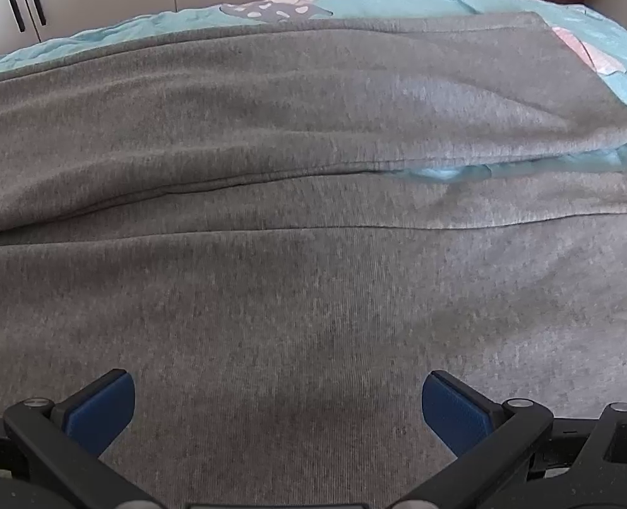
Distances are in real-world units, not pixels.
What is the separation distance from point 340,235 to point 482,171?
0.419 feet

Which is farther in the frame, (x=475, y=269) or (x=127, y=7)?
(x=127, y=7)

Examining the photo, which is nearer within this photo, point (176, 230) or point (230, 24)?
point (176, 230)

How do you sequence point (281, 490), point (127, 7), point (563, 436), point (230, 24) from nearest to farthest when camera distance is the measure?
point (563, 436), point (281, 490), point (230, 24), point (127, 7)

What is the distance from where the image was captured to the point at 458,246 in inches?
11.87

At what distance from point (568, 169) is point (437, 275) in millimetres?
171

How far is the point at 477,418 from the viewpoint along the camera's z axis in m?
0.10

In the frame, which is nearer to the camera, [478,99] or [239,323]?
[239,323]

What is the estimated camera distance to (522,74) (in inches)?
16.20

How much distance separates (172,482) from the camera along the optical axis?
22.0 cm

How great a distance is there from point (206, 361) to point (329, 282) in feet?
0.28

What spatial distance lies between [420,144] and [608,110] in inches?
9.28

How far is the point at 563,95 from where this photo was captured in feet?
1.31

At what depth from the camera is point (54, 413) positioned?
0.09 metres

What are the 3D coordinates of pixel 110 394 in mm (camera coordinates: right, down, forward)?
(-51, 36, 108)

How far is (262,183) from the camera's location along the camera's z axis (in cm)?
31.2

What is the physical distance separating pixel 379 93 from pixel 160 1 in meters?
1.02

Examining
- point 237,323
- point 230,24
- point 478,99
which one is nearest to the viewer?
point 237,323

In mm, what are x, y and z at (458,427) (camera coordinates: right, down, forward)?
(37, 43, 110)

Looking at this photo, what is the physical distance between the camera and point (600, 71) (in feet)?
1.51

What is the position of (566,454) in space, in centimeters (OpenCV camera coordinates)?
(5.4, 4.1, 8.2)

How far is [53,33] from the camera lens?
3.423 feet

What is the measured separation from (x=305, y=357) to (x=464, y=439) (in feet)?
0.51
